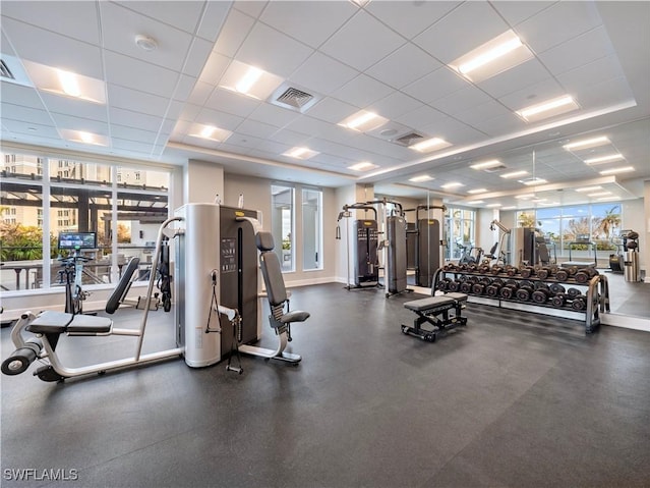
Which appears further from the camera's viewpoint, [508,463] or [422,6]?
[422,6]

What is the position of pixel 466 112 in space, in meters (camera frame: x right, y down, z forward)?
(2.12, -1.96, 4.27)

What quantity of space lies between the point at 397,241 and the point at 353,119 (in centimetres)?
342

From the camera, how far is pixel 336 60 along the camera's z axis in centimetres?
309

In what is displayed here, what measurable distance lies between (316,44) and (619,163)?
6.96 metres

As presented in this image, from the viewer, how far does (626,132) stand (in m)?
4.61

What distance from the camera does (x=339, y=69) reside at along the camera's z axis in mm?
3247

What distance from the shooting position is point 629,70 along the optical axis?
3.04 metres

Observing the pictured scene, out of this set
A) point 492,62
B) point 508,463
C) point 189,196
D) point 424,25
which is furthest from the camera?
point 189,196

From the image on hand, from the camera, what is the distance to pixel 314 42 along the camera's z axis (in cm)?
281

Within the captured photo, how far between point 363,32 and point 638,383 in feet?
13.4

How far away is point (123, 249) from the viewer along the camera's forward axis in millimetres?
6166

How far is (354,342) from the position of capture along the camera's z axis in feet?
12.2

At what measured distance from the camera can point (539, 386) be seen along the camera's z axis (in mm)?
2567

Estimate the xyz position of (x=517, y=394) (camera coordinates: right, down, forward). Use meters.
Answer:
(1.64, 1.28, 2.44)

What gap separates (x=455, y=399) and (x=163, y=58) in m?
4.10

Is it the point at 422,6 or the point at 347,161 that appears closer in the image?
the point at 422,6

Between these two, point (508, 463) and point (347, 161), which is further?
point (347, 161)

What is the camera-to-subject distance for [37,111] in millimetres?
3804

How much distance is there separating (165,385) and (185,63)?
123 inches

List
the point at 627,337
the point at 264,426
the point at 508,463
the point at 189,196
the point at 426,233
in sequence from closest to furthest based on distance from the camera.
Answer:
1. the point at 508,463
2. the point at 264,426
3. the point at 627,337
4. the point at 189,196
5. the point at 426,233

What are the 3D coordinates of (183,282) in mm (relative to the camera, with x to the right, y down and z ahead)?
(-1558, 425, 3160)

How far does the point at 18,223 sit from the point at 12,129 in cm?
167
